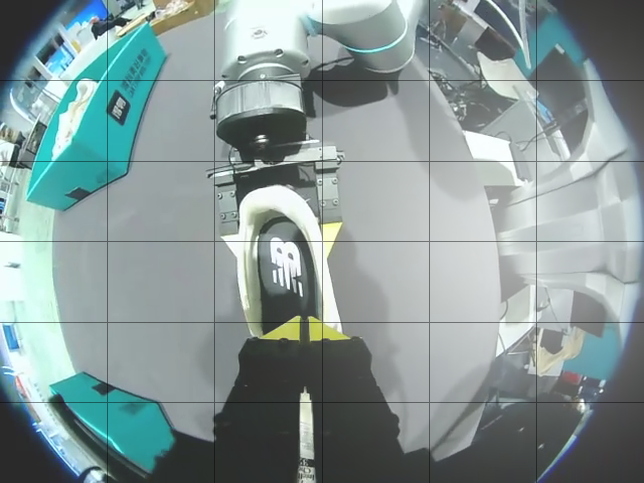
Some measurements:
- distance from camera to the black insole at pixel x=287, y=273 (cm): 20.6
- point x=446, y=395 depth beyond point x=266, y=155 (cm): 5.9
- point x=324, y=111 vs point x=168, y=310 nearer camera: point x=168, y=310
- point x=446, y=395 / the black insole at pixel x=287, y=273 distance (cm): 34.4
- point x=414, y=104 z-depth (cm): 29.2
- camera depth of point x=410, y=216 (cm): 26.5
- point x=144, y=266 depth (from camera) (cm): 23.5
